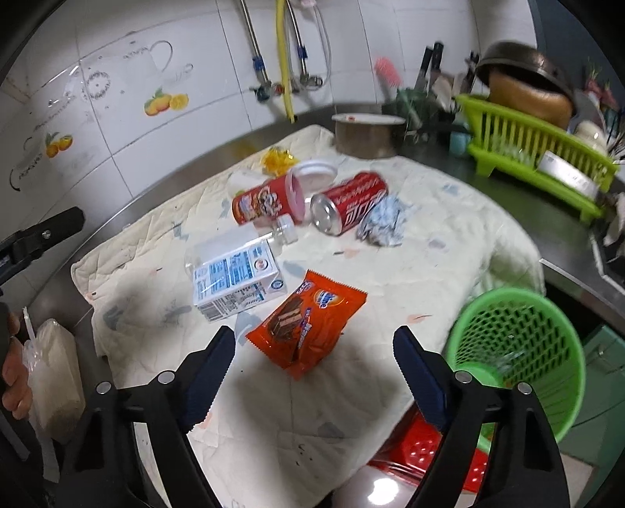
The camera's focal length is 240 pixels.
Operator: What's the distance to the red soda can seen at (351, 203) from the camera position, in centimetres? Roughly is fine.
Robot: Estimated at 31 centimetres.
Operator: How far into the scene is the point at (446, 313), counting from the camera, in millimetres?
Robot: That's 226 millimetres.
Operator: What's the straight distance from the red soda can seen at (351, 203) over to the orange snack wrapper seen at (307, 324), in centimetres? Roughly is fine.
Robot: I get 17 centimetres.
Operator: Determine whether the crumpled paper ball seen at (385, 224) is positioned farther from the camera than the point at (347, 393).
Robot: yes
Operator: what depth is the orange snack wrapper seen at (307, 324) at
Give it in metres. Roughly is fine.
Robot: Its depth is about 0.21 metres.
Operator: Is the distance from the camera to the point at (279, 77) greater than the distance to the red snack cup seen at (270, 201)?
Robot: yes
